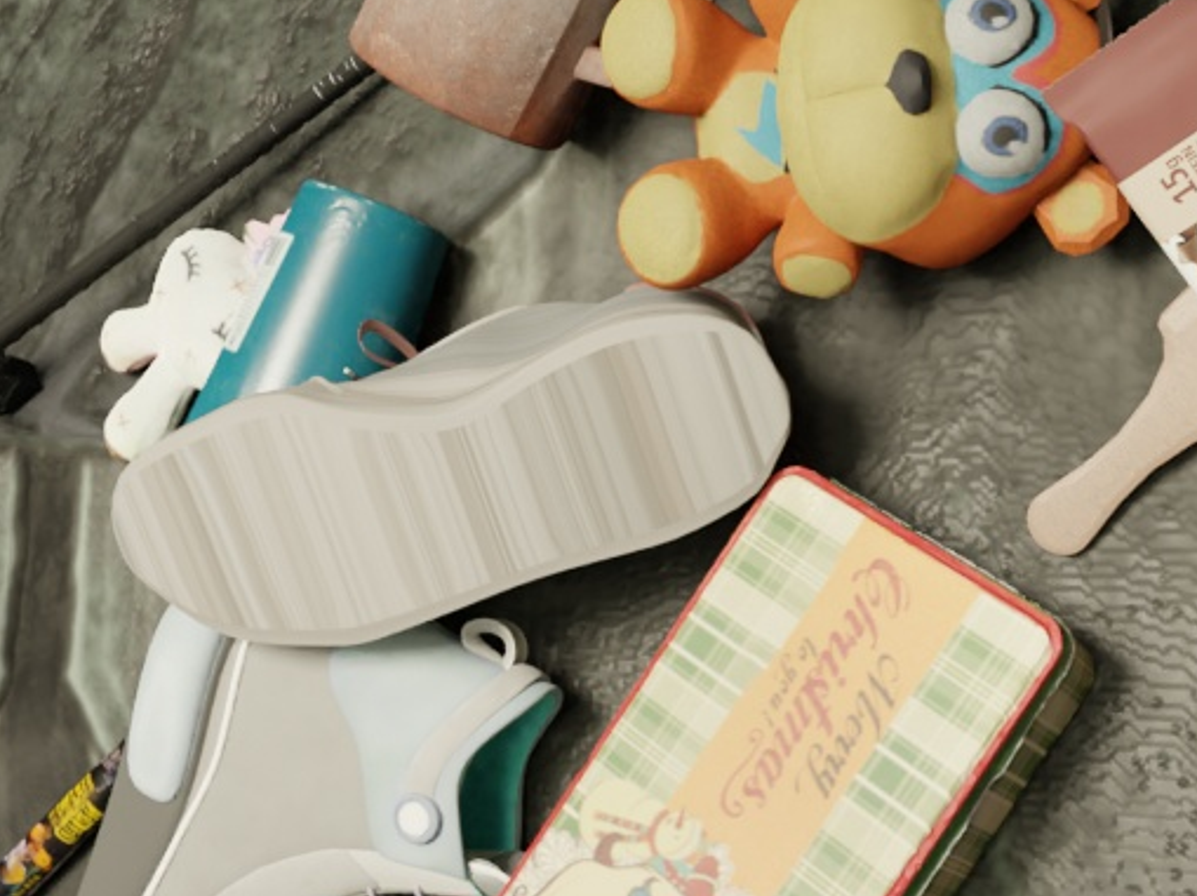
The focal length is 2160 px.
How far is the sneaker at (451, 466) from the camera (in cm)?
74.1
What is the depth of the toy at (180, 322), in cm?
86.1
